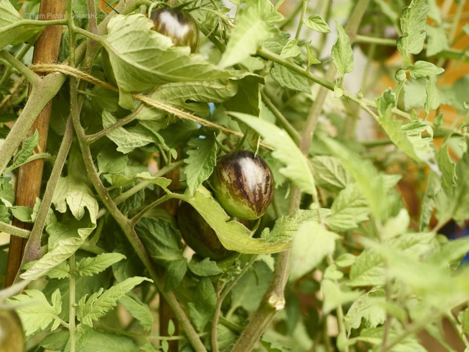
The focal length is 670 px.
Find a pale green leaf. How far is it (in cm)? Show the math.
Position in the image: (151, 56)
Edges: (103, 39), (228, 77)
Apparent span = √((228 − 103)² + (77 − 39)²) = 131 px
Actual span ≈ 7.3 cm
Distance from the camera = focal length × actual span ÷ apparent span = 670 × 7.3 ÷ 131 = 37.3 cm
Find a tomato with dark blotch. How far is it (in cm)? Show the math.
Position in the image: (243, 184)
Edges: (229, 153), (257, 217)
Apparent span = √((257 − 229)² + (217 − 153)²) = 70 px
Actual span ≈ 4.5 cm
Distance from the camera = focal length × actual span ÷ apparent span = 670 × 4.5 ÷ 70 = 43.1 cm
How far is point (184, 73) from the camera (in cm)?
37.0
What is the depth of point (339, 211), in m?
0.34
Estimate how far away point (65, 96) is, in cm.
45.5
